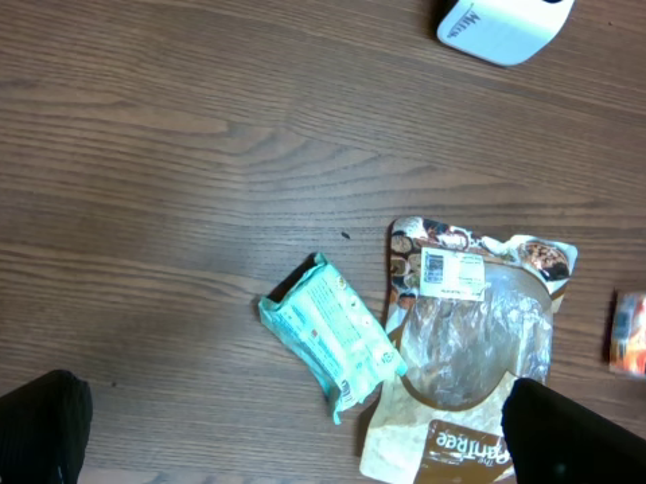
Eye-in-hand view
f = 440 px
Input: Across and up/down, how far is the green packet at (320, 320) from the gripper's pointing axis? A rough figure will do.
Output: Right by 2 centimetres, down by 13 centimetres.
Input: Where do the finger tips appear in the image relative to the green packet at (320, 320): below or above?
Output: Below.
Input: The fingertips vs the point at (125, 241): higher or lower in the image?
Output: Lower.
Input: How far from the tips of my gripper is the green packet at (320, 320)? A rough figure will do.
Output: 24 centimetres.
